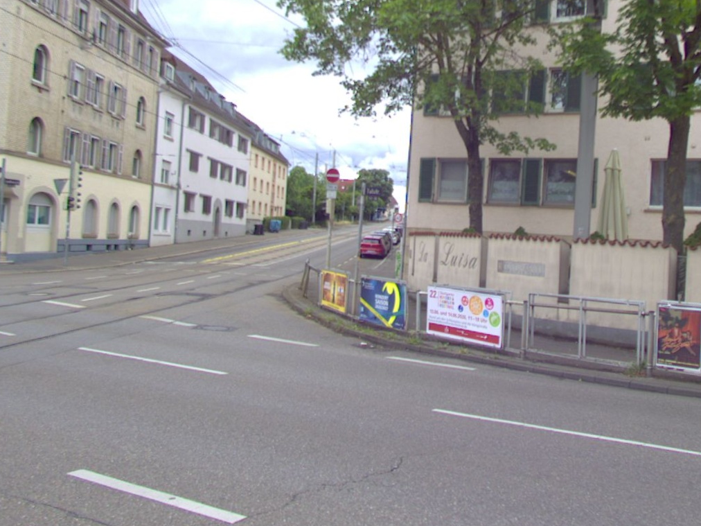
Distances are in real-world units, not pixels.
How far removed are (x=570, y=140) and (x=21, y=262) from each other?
2308 centimetres

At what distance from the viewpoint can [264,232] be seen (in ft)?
247

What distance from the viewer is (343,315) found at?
54.0ft

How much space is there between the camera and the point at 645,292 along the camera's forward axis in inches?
456

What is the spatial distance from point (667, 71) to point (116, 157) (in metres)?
33.4

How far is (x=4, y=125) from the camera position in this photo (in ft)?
95.4

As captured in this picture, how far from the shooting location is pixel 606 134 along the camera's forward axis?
68.3 ft

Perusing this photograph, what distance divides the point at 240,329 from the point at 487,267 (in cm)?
565

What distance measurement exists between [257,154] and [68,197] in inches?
1961

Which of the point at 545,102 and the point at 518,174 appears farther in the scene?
the point at 518,174

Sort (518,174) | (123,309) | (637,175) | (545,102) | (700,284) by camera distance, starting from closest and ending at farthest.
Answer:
(700,284) → (123,309) → (637,175) → (545,102) → (518,174)

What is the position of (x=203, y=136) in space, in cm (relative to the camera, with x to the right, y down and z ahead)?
(-1075, -916, 5196)

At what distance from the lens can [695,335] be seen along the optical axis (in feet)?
29.7

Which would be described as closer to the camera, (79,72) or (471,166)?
(471,166)

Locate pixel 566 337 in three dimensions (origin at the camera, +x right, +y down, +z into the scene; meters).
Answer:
(4.15, 1.38, 12.99)

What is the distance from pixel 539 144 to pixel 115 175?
87.8 ft

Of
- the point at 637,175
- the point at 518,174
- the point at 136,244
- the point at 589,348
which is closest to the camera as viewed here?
the point at 589,348

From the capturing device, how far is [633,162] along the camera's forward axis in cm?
2031

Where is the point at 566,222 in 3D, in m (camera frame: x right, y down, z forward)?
(6.88, -1.22, 21.41)

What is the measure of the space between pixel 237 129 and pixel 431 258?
44.7 meters

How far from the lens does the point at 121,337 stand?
1182cm

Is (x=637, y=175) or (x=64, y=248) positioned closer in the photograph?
(x=637, y=175)

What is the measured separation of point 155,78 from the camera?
42.8 metres
